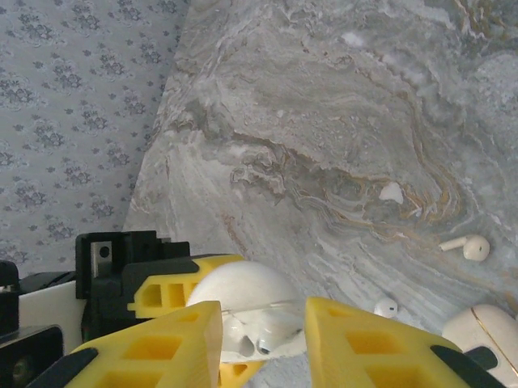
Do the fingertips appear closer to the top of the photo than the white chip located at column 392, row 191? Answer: No.
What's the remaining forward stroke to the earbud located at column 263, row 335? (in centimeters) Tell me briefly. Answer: Approx. 1.5 centimeters.
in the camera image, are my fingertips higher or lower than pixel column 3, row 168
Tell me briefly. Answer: The fingertips are lower in the camera image.
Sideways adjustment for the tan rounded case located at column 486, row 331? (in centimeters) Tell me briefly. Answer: Close to 13.8 centimeters to the right.
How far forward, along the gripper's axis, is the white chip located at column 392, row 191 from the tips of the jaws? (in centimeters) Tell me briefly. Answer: Estimated 17.9 centimeters.
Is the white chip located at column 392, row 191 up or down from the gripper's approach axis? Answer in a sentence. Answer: Move the gripper down.
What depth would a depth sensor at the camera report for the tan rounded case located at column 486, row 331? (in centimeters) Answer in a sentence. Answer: I'd estimate 19.1 centimeters.
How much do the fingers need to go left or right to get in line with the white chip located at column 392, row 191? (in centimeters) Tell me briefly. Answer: From here, 11.4 centimeters to the right.
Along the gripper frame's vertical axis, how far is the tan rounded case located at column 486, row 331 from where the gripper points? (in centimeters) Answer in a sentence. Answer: Nudge it 8.6 centimeters down.
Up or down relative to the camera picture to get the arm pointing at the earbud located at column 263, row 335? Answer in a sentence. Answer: The answer is down.
